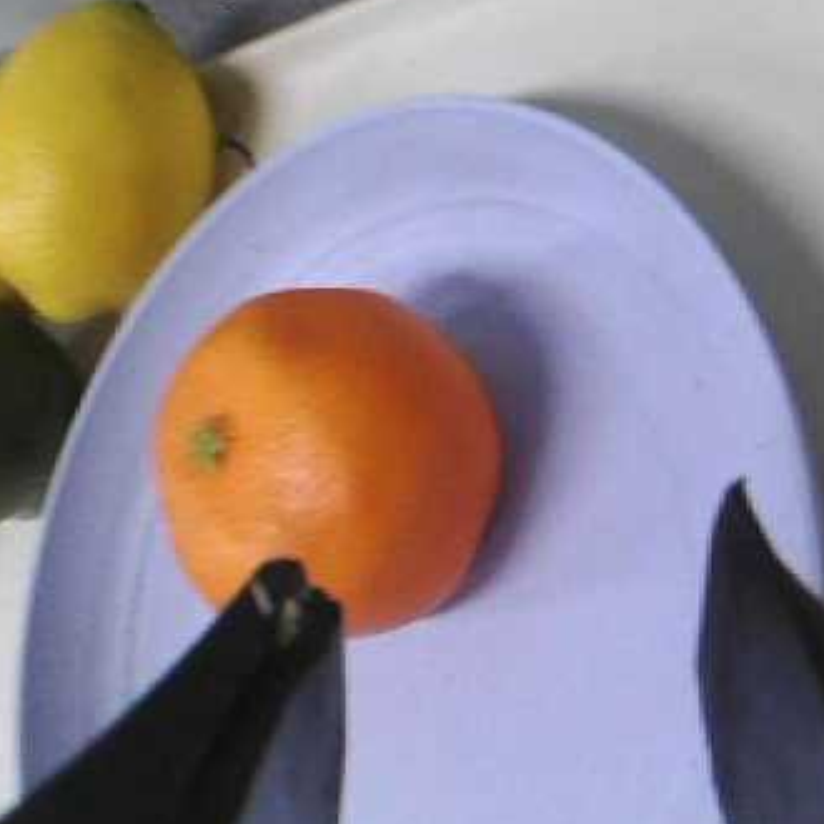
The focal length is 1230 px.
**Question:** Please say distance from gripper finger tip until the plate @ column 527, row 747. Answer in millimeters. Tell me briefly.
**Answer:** The gap is 141mm.

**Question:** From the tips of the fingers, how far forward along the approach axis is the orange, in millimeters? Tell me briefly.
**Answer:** I'd say 101mm.

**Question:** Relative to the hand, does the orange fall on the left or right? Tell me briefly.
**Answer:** The answer is left.

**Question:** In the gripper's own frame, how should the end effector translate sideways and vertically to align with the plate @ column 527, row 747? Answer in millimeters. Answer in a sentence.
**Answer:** It's 4mm to the right and 98mm down in the gripper's frame.

